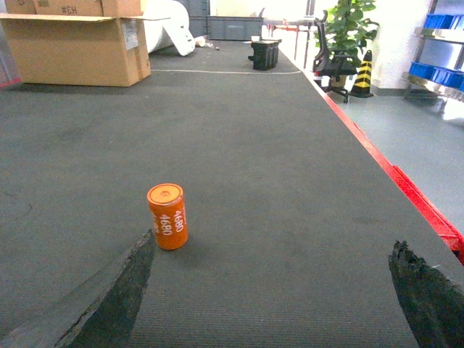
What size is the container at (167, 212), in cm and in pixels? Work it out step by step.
Physical size: about 8.9 cm
Edges: (163, 184), (174, 249)
Apparent size = sqrt((174 - 163)^2 + (249 - 184)^2) = 66 px
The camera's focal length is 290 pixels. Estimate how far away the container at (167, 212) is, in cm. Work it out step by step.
Depth = focal length * physical size / apparent size = 290 * 8.9 / 66 = 39.1 cm
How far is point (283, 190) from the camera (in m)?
0.54
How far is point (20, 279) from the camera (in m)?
0.36
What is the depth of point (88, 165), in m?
0.61
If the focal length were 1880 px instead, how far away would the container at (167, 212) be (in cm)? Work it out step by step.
Depth = focal length * physical size / apparent size = 1880 * 8.9 / 66 = 253.5 cm
